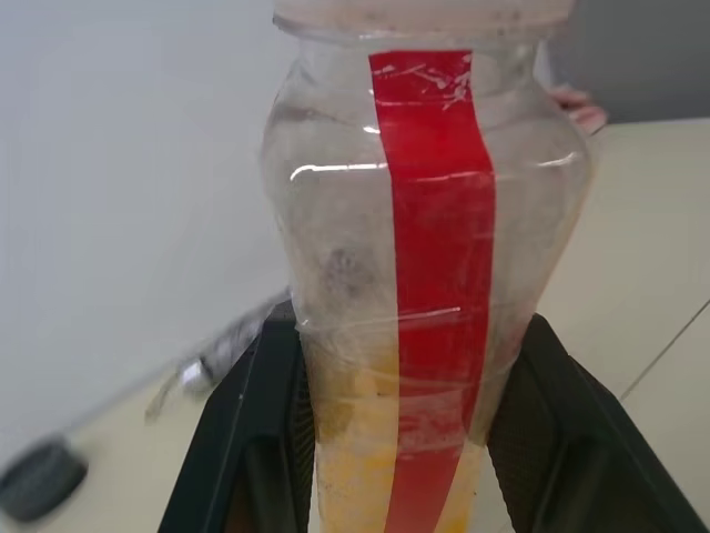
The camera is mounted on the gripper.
Operator: Depth reading at the spot at pixel [82, 468]? (Unit: meters) Just the number.
Robot: 0.406
Operator: How far into the scene is the spot at pixel [298, 479], counting from the camera? (Unit: meters) Just the number.
Robot: 0.064
Operator: How far does the camera sit from the spot at pixel [415, 516]? (Unit: meters) Just the number.
Robot: 0.081
